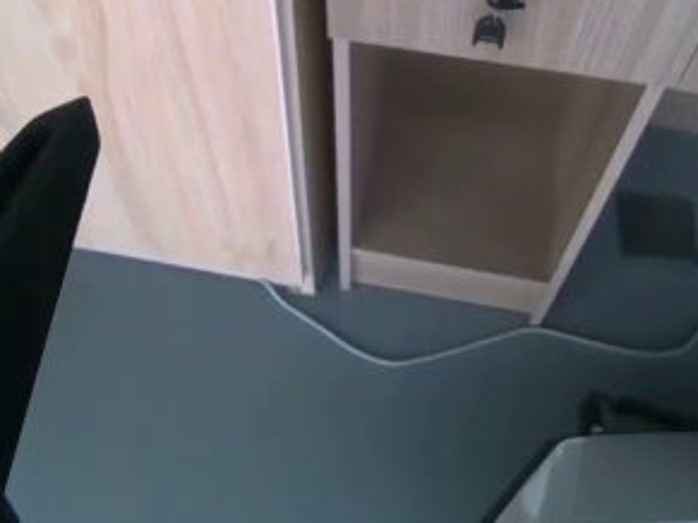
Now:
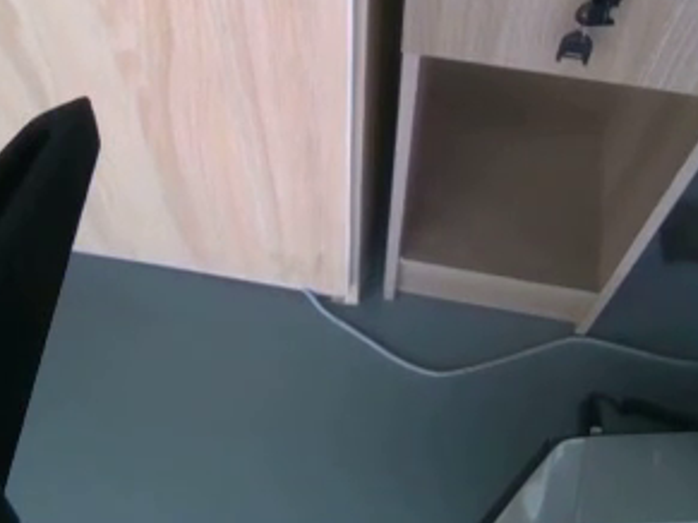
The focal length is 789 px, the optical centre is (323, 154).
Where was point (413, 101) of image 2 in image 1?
[348, 88]
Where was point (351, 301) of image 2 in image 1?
[308, 291]
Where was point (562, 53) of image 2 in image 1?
[478, 37]
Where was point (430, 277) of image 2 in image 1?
[384, 267]
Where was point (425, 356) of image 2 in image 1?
[380, 345]
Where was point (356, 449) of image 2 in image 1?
[307, 437]
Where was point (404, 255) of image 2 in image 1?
[356, 245]
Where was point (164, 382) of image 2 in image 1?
[120, 370]
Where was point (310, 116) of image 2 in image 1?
[245, 102]
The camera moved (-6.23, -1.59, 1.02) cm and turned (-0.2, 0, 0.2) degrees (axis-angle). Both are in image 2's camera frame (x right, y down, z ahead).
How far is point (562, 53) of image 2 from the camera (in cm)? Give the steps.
In image 1: (478, 37)
Lens distortion: small
Without the rotation = (478, 37) rotated by (0.2, 0, -0.2) degrees = (478, 34)
Shift in x = 478 − 562 = -84 px
Pixels from centre = 478 − 323 = 155 px
Depth = (focal length × move right − pixels from centre × move ahead) / shift = (789 × (-6.23) − 155 × 1.02) / (-84) = (-4915.47 − 158.1) / (-84) = -5073.57 / (-84) = 60.4 cm
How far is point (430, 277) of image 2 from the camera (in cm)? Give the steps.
In image 1: (384, 267)
Lens distortion: small
Without the rotation = (384, 267) rotated by (0.2, 0, -0.2) degrees = (384, 264)
Shift in x = 384 − 430 = -46 px
Pixels from centre = 384 − 323 = 61 px
Depth = (focal length × move right − pixels from centre × move ahead) / shift = (789 × (-6.23) − 61 × 1.02) / (-46) = (-4915.47 − 62.22) / (-46) = -4977.69 / (-46) = 108.2 cm
